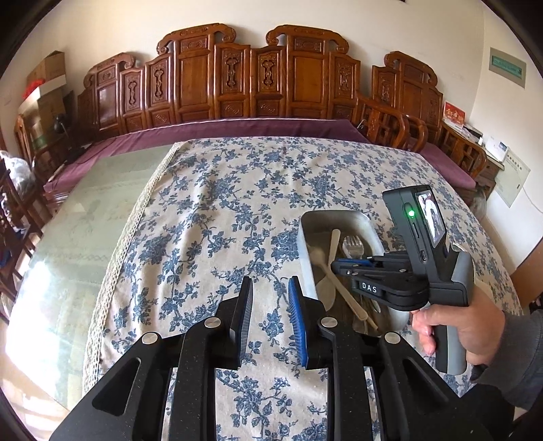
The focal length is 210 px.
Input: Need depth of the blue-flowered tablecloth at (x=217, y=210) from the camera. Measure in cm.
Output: 40.4 cm.
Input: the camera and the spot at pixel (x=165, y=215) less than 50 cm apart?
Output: Yes.
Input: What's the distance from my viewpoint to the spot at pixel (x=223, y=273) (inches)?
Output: 12.2 in.
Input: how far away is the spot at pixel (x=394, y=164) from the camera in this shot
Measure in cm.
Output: 60.0 cm.
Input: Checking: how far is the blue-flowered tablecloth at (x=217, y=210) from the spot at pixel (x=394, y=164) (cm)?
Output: 59.7 cm.
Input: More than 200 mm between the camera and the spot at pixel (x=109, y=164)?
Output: Yes.
